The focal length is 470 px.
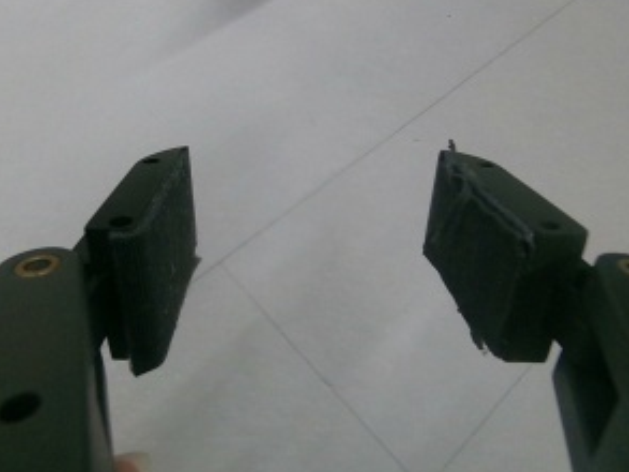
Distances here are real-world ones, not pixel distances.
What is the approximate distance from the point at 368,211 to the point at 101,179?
101 mm

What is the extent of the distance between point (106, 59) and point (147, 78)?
0.02 meters

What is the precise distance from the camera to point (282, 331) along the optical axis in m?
0.15

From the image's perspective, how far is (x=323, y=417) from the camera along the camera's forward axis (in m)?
0.14

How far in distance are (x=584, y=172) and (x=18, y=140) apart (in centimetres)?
22.6

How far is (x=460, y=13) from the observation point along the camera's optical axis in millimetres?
235

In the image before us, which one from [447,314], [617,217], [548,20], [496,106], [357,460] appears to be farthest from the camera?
[548,20]

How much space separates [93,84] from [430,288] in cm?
16.2

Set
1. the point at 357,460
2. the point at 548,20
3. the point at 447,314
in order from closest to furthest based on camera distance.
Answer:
the point at 357,460 < the point at 447,314 < the point at 548,20

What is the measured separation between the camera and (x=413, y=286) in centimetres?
16.2

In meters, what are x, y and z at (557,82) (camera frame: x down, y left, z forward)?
(-0.069, -0.108, 0.215)

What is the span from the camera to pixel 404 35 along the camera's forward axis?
0.733ft

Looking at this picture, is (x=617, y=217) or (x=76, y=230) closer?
(x=76, y=230)

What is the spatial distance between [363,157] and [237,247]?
0.06m

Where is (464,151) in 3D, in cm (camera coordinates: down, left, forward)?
(-3.4, -6.0, 19.2)

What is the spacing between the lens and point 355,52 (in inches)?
8.48

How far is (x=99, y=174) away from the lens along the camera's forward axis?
172 mm

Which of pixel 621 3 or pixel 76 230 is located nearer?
pixel 76 230

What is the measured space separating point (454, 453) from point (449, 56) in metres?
0.17

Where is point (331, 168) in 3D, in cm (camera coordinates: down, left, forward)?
(-2.6, -0.6, 18.3)

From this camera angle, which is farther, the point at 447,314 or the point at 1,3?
the point at 1,3

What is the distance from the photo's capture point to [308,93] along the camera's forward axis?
20.1 cm

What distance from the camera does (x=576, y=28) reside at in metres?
0.24
